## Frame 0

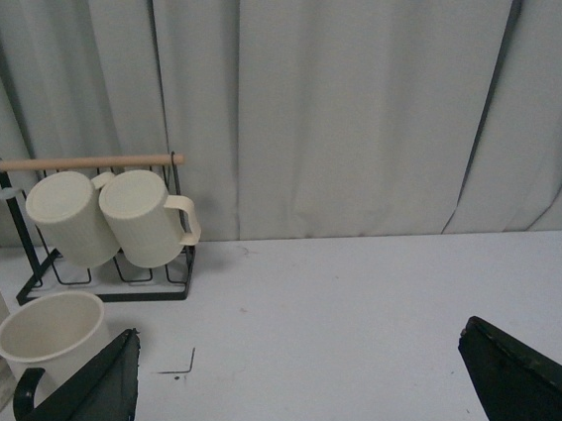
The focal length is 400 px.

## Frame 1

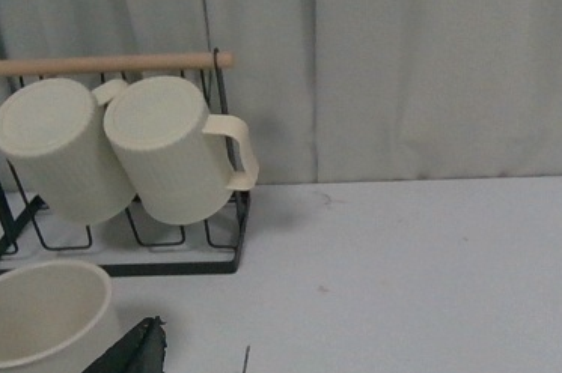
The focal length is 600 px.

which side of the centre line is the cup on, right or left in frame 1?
left
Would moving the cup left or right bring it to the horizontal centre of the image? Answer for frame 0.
right
